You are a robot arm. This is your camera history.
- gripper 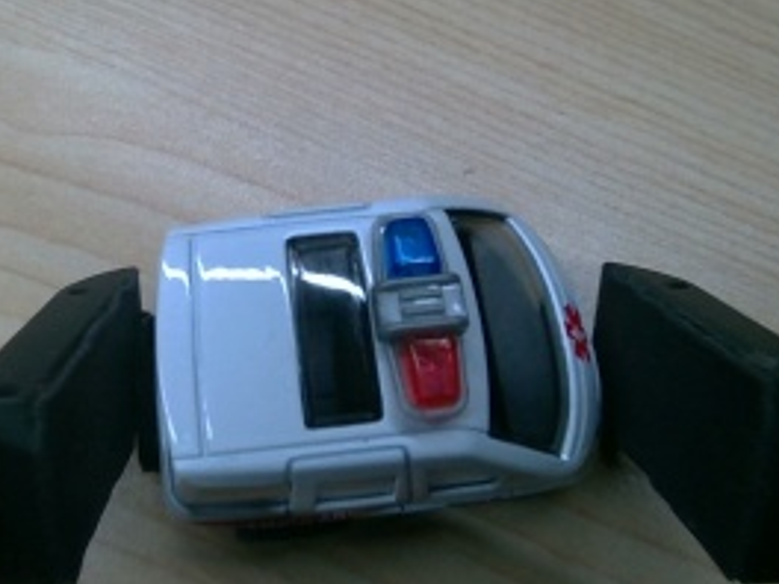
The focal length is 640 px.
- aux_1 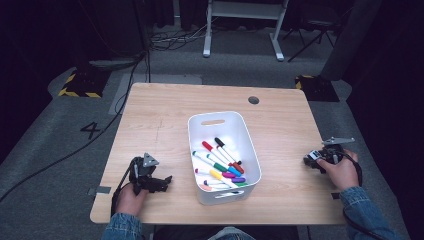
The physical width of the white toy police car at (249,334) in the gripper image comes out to 51mm.
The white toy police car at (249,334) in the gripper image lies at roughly 69mm from the camera.
